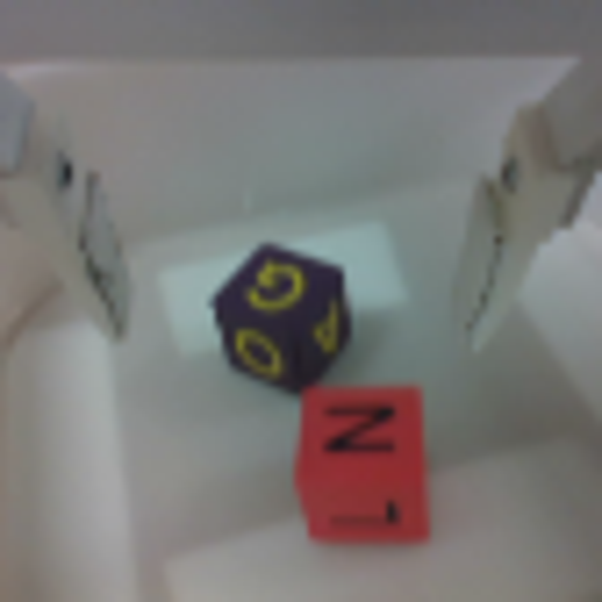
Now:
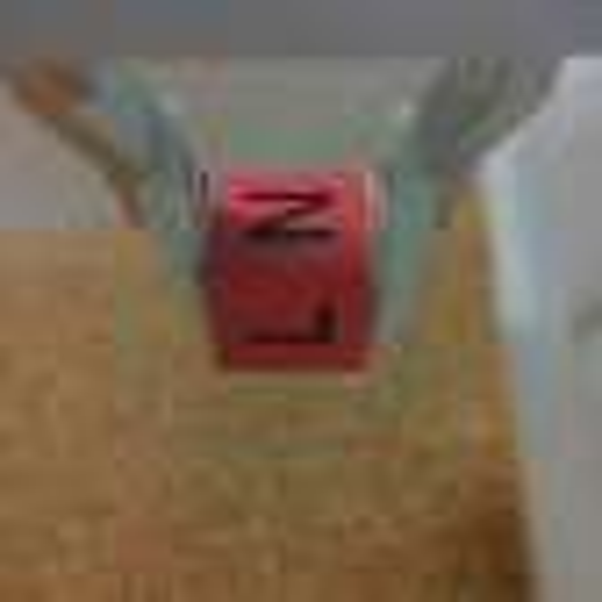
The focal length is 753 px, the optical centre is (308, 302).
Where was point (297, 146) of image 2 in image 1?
out of view
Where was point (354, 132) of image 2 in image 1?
out of view
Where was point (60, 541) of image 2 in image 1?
out of view
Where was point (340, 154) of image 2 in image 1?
out of view
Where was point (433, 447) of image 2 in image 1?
out of view
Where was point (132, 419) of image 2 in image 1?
out of view
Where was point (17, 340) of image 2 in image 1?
out of view
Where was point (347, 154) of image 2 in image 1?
out of view
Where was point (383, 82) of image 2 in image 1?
out of view
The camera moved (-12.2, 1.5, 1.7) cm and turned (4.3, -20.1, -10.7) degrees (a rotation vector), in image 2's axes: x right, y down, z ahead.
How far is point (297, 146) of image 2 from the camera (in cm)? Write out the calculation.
Match in image 1: out of view, so can't triangulate
Depth ≈ 40.3 cm
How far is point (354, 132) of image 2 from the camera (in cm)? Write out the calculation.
Match in image 1: out of view, so can't triangulate
Depth ≈ 39.4 cm
